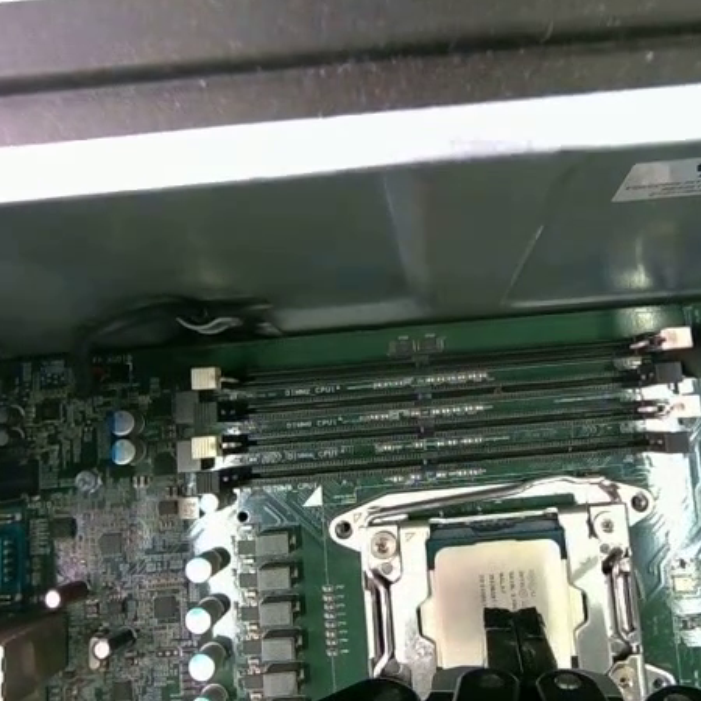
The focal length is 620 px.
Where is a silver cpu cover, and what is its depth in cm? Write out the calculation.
Location: (447, 553)
Edges: (367, 613), (635, 587)
Apparent size = sqrt((635 - 367)**2 + (613 - 587)**2) = 269 px
Real size ~ 8.2 cm
Distance = focal length * real size / apparent size = 620 * 8.2 / 269 = 18.9 cm
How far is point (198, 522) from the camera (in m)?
0.196
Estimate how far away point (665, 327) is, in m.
0.201
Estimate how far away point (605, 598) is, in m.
0.185
